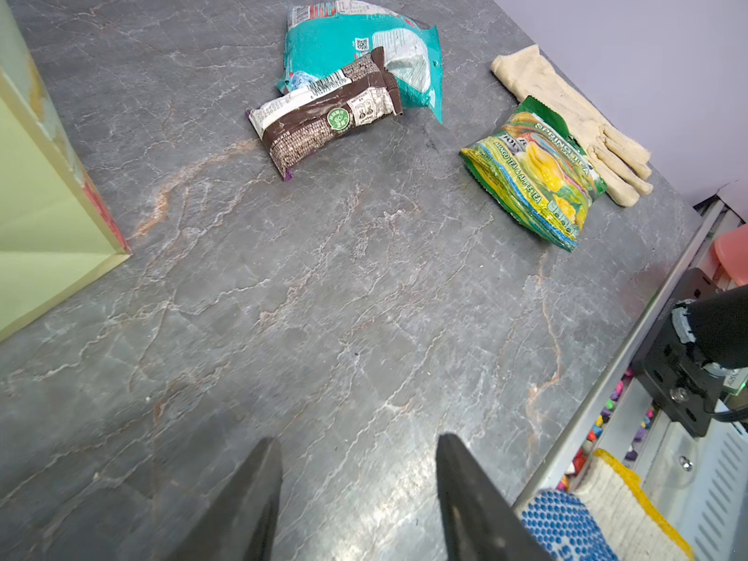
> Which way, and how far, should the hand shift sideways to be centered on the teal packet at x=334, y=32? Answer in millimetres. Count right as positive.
-13
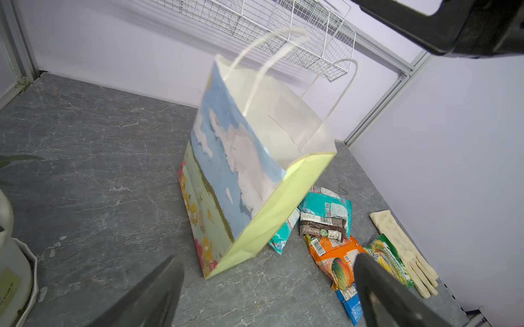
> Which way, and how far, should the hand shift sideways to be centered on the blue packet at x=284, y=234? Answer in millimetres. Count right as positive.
47
